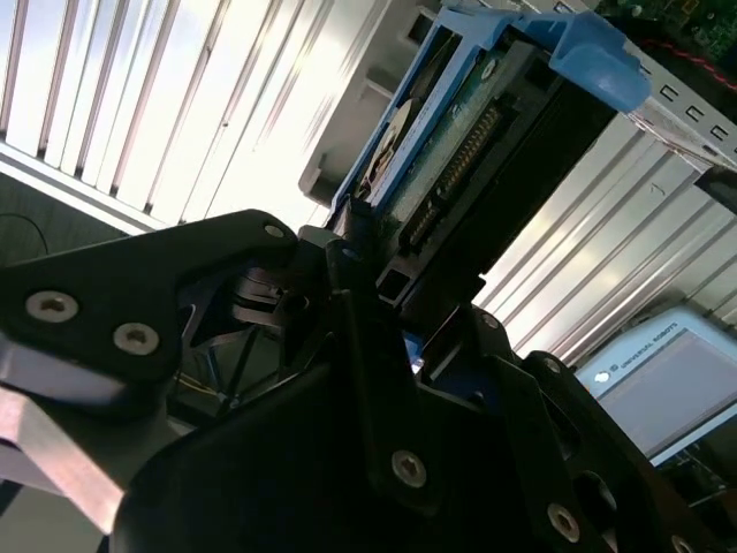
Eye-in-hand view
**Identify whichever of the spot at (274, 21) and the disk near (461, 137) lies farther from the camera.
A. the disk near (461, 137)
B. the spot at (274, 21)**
B. the spot at (274, 21)

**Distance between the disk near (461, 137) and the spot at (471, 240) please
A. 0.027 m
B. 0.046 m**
A. 0.027 m

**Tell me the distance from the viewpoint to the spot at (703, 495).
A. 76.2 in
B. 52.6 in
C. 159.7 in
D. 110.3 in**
A. 76.2 in

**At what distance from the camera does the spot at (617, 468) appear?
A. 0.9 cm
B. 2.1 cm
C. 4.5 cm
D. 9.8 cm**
D. 9.8 cm

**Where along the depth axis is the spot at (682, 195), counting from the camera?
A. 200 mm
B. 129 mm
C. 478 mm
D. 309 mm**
C. 478 mm

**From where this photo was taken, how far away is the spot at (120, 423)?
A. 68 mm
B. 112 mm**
A. 68 mm

